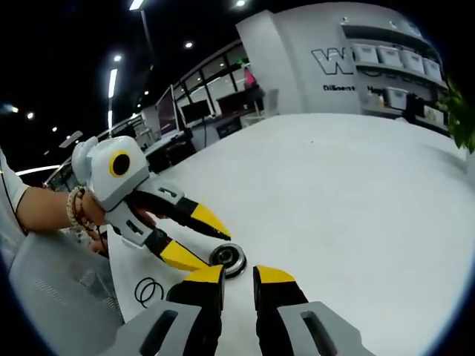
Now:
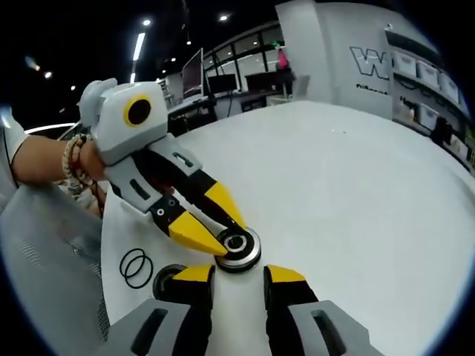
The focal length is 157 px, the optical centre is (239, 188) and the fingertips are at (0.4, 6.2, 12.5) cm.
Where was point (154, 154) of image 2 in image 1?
[142, 193]
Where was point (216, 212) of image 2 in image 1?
[204, 228]
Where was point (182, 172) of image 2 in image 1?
[169, 202]
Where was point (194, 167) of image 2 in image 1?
[178, 196]
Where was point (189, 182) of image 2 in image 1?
[177, 209]
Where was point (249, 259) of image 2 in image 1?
[235, 267]
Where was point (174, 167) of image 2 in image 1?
[162, 199]
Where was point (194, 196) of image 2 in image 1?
[183, 219]
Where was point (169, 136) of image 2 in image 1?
[152, 175]
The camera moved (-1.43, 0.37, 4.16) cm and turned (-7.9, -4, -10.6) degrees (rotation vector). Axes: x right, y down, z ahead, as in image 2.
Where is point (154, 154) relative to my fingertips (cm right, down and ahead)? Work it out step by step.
In image 1: (142, 193)
Lens distortion: too large to triangulate
Depth ~ 14.0 cm
Right of the camera ~ -8.7 cm
Down from the camera ~ -3.5 cm
From the fingertips = (right, down, depth) - fingertips = (-8.7, -3.5, 14.0) - (0.4, 6.2, 12.5) = (-9.1, -9.7, 1.5) cm
Is that point where the fingertips would close? no
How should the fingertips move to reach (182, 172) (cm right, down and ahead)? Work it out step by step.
In image 1: (169, 202)
Lens distortion: small
Without the rotation = (169, 202) rotated by (7.9, 4, 10.6) degrees = (182, 169)
Parallax in y = 169 - 172 = -3 px, too small to triangulate
Depth ~ 13.7 cm
Right of the camera ~ -5.3 cm
Down from the camera ~ -1.5 cm
From the fingertips = (right, down, depth) - fingertips = (-5.3, -1.5, 13.7) - (0.4, 6.2, 12.5) = (-5.7, -7.7, 1.2) cm
Is that point where the fingertips would close? no
